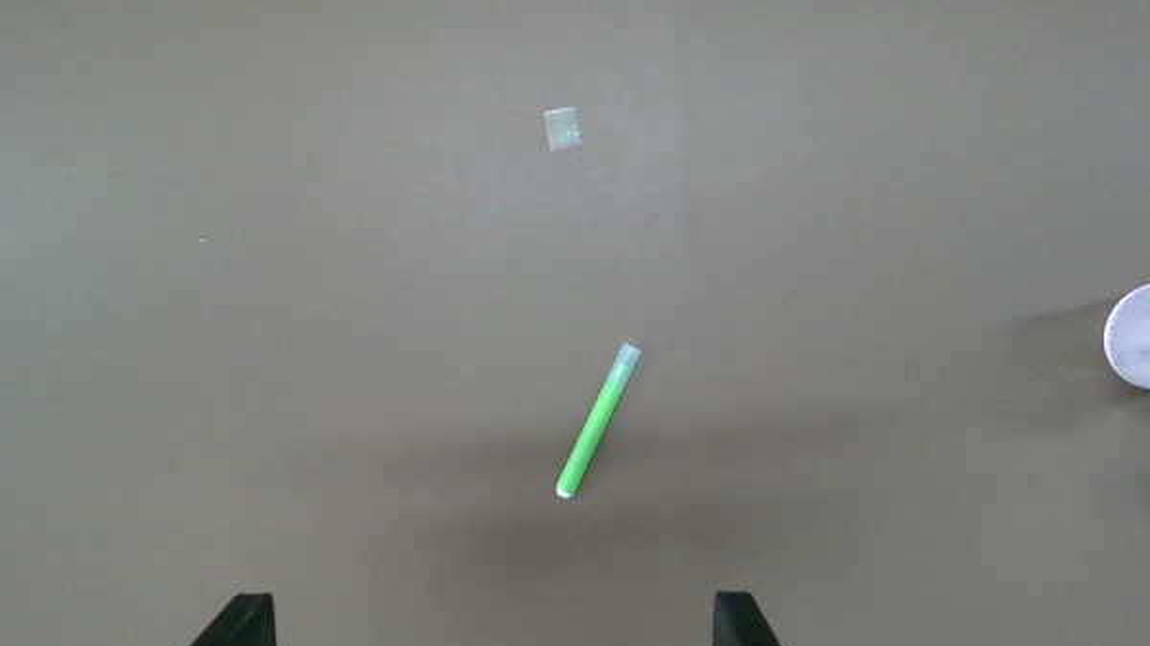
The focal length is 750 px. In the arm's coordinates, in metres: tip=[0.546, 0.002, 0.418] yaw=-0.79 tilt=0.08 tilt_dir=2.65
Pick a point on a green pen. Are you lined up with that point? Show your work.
Green pen: at (597, 418)
Where the gripper would land: (570, 347)
Offset right in the image ≈ 0.021 m
Offset up in the image ≈ -0.054 m
Image right, in the arm's axes = (cos(yaw), sin(yaw)) = (cos(-0.79), sin(-0.79)) = (0.704, -0.710)
Image up, in the arm's axes = (-sin(yaw), cos(yaw)) = (0.710, 0.704)
Move = offset right * image right + offset up * image up = 0.021 * (0.704, -0.710) + (-0.054) * (0.710, 0.704) = (-0.024, -0.053) m
New position = tip + move = (0.546, 0.002) + (-0.024, -0.053) = (0.522, -0.051) m
Length of the move = sqrt((-0.024)^2 + (-0.053)^2) = 0.058 m
Lined up (within 0.02 m)? 0.058 >= 0.02, so no
